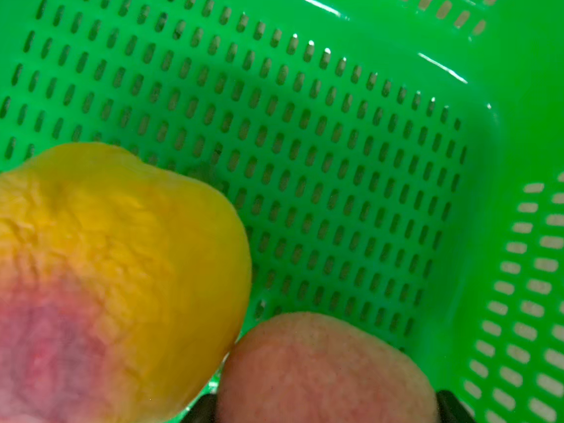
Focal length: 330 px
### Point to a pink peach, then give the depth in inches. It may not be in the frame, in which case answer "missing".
x=329, y=415, 2.6 in

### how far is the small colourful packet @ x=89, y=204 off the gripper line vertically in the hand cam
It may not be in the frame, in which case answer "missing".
missing

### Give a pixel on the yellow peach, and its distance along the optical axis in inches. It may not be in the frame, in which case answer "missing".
x=72, y=287, 2.4 in

